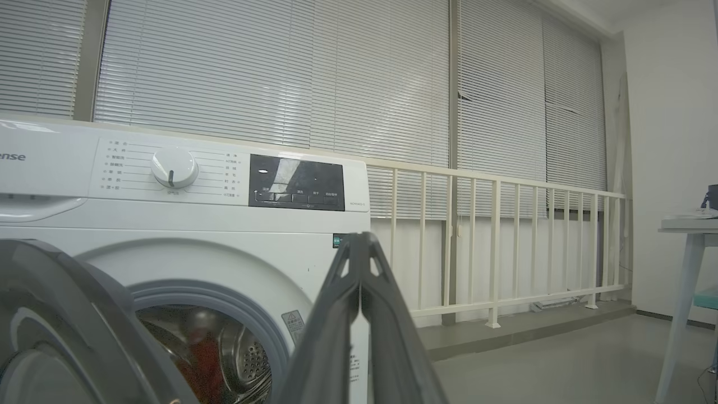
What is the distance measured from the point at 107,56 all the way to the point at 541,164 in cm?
238.4

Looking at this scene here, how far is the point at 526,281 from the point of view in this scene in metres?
1.68

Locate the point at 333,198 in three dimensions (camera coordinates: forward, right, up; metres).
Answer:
(0.434, -0.041, -0.001)

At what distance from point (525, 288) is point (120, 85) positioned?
2283 millimetres

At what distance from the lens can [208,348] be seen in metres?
0.61

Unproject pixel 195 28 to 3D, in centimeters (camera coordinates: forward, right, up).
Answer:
(109.6, -67.9, 70.9)

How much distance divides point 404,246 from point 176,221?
1.19 meters

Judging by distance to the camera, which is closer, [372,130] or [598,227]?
[372,130]

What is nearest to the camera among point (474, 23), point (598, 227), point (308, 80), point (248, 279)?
point (248, 279)

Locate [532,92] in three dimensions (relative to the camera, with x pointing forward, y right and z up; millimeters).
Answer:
(1837, 1181, 727)

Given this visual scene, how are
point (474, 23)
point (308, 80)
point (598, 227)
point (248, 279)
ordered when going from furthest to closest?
1. point (598, 227)
2. point (474, 23)
3. point (308, 80)
4. point (248, 279)

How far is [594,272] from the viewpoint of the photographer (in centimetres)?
196.8

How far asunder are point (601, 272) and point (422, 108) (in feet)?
6.16

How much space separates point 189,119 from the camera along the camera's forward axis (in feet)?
3.55

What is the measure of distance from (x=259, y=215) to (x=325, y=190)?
4.13 inches

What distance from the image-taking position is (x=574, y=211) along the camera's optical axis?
6.124ft

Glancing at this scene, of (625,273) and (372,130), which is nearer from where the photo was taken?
(372,130)

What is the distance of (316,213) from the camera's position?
419 millimetres

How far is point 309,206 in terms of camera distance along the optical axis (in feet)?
1.36

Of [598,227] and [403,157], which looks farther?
[598,227]

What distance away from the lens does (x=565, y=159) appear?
1.95m

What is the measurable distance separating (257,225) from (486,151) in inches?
62.75

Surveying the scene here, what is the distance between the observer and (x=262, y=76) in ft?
3.91
